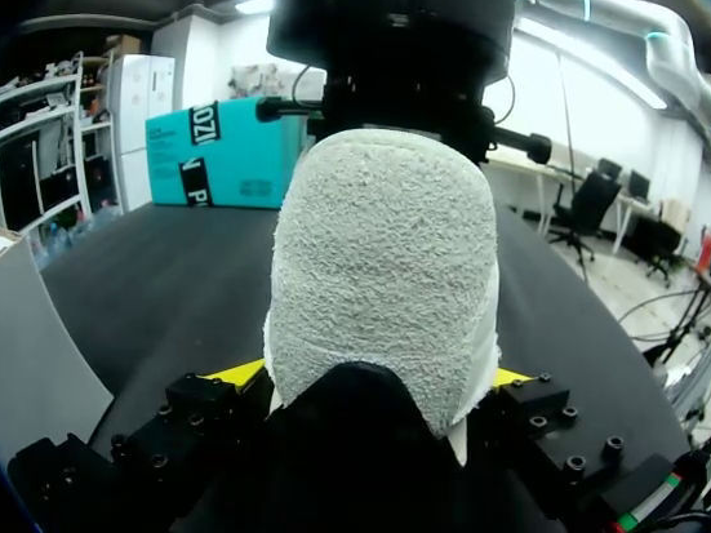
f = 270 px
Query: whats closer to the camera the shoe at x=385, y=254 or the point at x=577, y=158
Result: The shoe at x=385, y=254 is closer to the camera.
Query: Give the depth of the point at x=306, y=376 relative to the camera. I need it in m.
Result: Approximately 0.066 m.
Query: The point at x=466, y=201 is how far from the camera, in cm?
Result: Around 6.0 cm.
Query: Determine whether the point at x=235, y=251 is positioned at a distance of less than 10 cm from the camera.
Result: no
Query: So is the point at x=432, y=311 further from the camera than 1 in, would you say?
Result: yes
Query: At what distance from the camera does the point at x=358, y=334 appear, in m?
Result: The camera is 0.063 m from the point at x=358, y=334.
